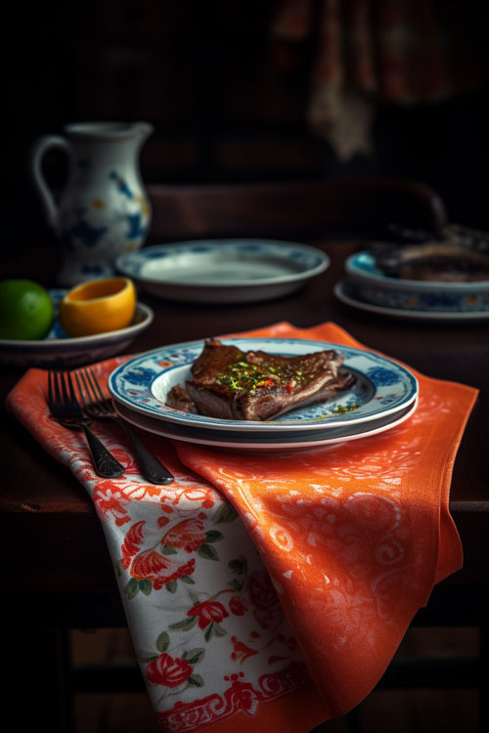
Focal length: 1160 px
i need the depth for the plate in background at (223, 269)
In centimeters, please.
156.1 cm
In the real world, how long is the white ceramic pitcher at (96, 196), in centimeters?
19.8 cm
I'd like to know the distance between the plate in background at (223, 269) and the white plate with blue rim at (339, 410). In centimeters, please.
64.2 cm
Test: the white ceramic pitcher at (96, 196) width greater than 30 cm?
no
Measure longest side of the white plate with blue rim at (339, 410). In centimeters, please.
25.6 cm
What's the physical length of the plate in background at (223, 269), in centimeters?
27.3 cm
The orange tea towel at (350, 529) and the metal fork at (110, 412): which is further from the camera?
the metal fork
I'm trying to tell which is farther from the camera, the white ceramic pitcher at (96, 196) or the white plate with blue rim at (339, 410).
the white ceramic pitcher
